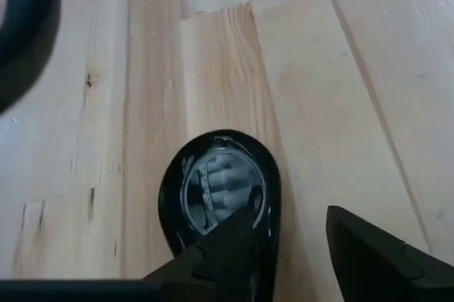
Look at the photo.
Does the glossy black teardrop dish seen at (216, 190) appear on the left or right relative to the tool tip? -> left
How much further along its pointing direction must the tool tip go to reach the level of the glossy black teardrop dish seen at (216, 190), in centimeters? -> 1.2
